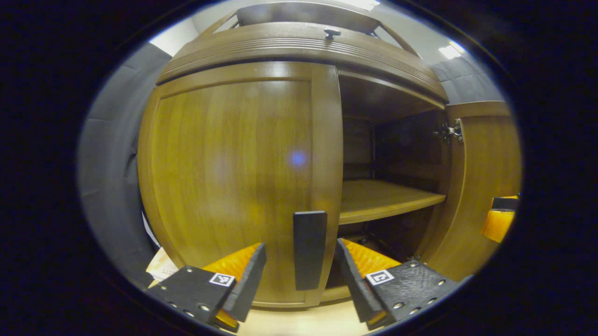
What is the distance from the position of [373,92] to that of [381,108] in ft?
0.39

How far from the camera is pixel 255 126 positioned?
151 mm

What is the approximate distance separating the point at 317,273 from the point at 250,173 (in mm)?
162

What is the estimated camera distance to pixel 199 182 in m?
0.14

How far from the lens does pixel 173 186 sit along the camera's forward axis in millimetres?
139

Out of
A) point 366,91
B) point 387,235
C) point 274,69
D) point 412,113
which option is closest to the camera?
point 274,69

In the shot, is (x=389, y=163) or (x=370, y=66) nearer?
(x=370, y=66)

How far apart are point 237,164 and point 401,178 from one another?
0.47 m

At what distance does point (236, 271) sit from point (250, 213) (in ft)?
0.28

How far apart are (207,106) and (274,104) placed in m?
0.08

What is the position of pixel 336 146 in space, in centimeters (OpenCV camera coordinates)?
(4.2, -2.9, 16.2)

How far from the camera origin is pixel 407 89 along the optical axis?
0.18 meters

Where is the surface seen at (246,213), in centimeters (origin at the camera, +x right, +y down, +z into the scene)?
(-6.2, 5.9, 15.7)

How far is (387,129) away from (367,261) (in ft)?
1.73

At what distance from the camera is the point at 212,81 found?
0.14 metres

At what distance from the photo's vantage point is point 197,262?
15.5 centimetres

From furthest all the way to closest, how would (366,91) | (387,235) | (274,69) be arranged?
(387,235) → (366,91) → (274,69)

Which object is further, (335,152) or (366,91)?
(366,91)

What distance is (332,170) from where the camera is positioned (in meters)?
0.16

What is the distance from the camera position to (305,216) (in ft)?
0.44

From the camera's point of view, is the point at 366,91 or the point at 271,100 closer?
the point at 271,100

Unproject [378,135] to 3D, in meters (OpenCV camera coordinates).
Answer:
(0.321, -0.156, 0.532)

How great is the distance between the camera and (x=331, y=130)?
16.1 cm
